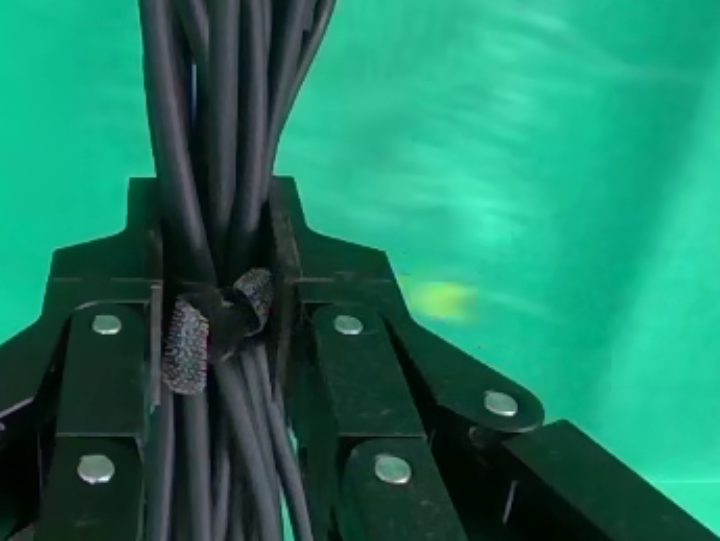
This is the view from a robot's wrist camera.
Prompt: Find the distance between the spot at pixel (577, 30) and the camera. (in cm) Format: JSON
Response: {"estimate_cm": 25.5}

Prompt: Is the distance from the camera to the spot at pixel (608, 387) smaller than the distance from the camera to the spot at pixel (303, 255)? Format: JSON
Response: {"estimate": false}

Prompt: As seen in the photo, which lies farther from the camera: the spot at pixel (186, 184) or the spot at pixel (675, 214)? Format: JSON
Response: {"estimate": "spot at pixel (675, 214)"}

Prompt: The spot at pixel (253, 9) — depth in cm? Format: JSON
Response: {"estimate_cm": 13.9}

